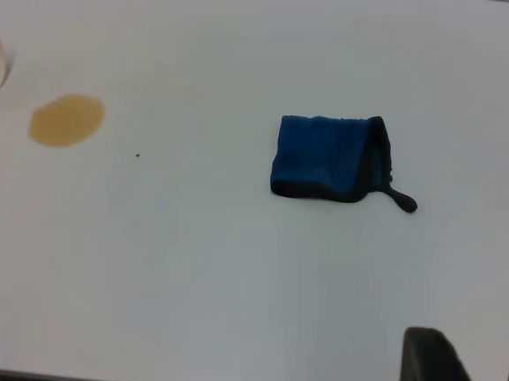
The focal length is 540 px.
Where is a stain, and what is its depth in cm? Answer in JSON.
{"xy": [61, 123], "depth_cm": 61.3}
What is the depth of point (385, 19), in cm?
72.1
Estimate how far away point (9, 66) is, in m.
0.661
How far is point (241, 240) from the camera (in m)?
0.533
